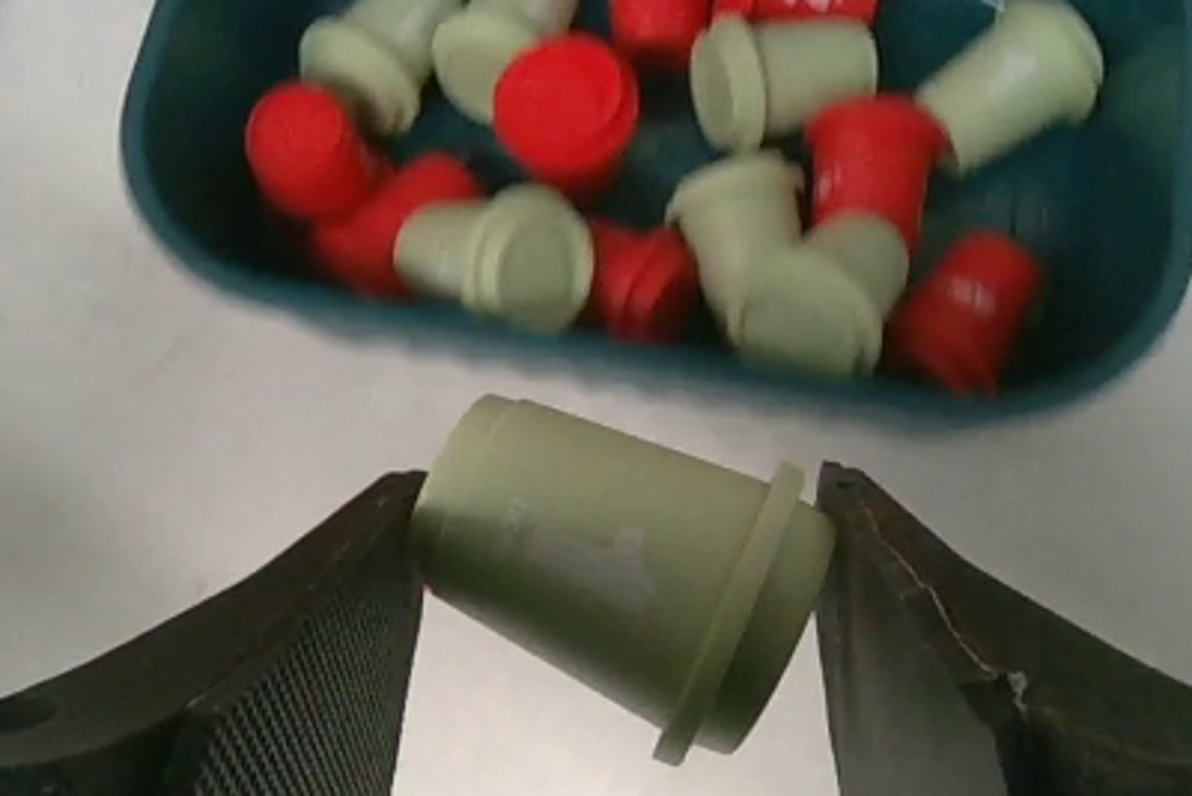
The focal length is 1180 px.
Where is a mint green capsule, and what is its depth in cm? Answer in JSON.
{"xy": [621, 567], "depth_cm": 12.5}
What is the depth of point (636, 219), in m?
0.323
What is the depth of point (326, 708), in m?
0.102
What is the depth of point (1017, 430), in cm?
30.3
